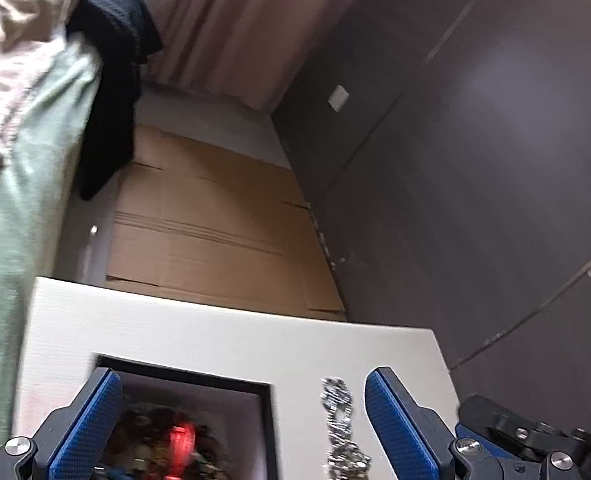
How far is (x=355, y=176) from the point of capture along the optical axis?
116.9 centimetres

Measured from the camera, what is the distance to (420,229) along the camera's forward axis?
913 mm

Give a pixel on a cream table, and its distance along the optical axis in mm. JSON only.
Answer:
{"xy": [215, 335], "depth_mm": 270}

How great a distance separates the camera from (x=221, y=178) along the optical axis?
1.203 metres

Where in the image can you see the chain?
[342,433]

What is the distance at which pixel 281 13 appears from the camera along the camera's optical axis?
1296 millimetres

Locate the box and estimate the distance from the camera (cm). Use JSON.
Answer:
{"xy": [273, 459], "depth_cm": 17.2}

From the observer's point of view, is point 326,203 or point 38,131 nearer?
point 38,131

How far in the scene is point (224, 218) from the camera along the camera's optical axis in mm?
1069

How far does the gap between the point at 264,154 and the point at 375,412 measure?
56.43 inches

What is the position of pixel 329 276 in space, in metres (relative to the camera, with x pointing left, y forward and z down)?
(-0.110, 1.155, 0.116)

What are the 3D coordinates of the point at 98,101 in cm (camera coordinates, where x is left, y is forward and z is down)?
(39.5, 63.5, -30.0)

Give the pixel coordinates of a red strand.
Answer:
[177,459]

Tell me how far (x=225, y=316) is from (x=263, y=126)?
1498 mm

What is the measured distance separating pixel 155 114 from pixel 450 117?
1030mm

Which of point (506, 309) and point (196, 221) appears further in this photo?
point (196, 221)

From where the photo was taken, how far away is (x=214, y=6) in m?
1.183

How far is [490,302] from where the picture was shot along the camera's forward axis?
705 mm

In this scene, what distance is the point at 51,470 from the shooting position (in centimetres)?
5.4

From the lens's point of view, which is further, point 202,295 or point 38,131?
point 202,295

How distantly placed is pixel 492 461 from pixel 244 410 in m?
0.168
